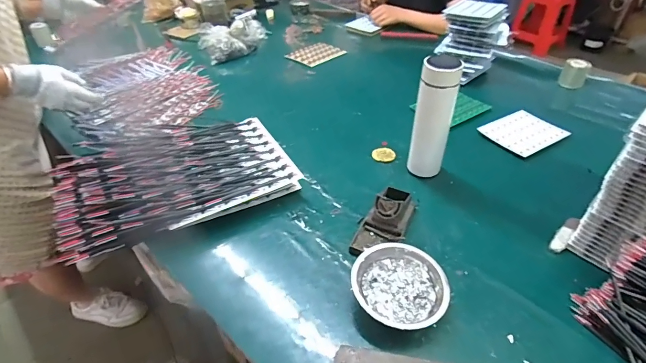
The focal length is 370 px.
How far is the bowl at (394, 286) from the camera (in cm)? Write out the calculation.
Edges: (351, 287), (450, 287)
True size ≈ 13.8 cm
Size in the image = 450 - 351 = 99 px
Distance from the camera = focal length × true size / size in the image = 370 × 13.8 / 99 = 51.6 cm
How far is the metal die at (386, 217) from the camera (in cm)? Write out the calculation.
Edges: (388, 186), (357, 256)
True size ≈ 12.6 cm
Size in the image = √((388 - 357)² + (256 - 186)²) = 77 px
Distance from the camera = focal length × true size / size in the image = 370 × 12.6 / 77 = 60.5 cm
